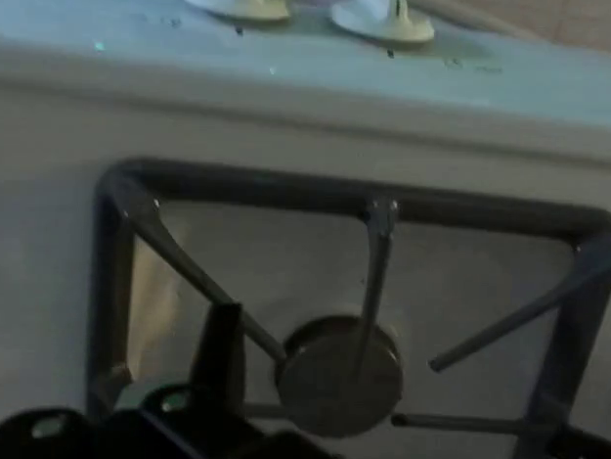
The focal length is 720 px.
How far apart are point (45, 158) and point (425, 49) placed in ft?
0.69

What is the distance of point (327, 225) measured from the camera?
36.4cm

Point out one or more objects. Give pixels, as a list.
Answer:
- burner (340, 377)

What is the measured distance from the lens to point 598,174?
365 mm

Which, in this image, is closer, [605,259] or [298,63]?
[298,63]

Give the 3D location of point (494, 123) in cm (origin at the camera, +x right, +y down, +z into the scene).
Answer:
(9.1, -5.1, 34.5)

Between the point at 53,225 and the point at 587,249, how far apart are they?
27.4cm

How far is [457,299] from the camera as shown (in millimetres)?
392

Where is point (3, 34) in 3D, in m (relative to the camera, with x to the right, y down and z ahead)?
(-0.131, -0.085, 0.313)

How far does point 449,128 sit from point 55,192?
18.8cm

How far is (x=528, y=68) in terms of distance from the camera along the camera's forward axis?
0.41 meters

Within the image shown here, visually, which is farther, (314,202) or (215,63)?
(314,202)

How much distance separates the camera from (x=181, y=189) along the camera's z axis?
0.34 metres

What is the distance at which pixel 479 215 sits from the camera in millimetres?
362

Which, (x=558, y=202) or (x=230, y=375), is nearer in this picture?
(x=230, y=375)

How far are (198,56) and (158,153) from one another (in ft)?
0.16

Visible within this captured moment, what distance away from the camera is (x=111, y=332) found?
36.2 cm

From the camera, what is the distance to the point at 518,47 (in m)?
0.44
